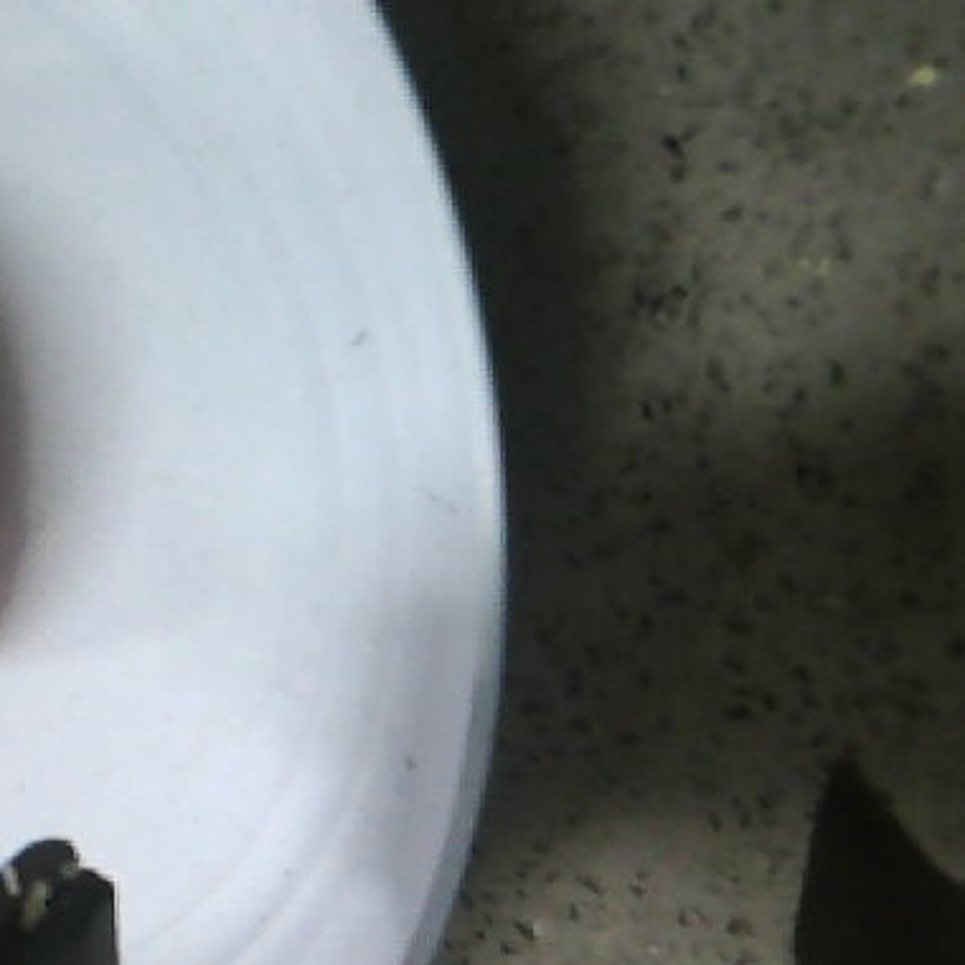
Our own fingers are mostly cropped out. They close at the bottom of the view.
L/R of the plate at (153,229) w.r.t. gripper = Left
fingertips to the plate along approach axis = 0.07 metres
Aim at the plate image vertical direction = Up
